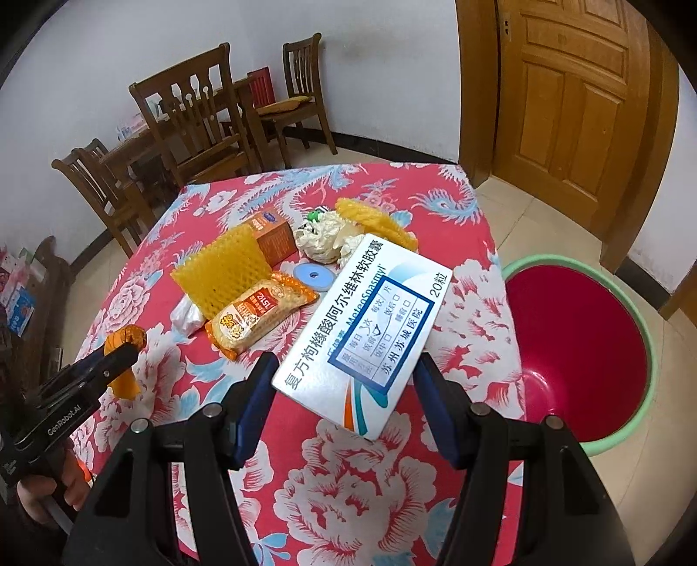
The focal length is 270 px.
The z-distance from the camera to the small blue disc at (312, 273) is 271 millimeters.
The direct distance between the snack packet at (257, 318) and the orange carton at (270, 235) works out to 92 millimeters.
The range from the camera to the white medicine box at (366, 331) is 110 millimeters.
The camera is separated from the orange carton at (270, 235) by 267 millimeters.
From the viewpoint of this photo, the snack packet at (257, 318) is 223 millimeters away.
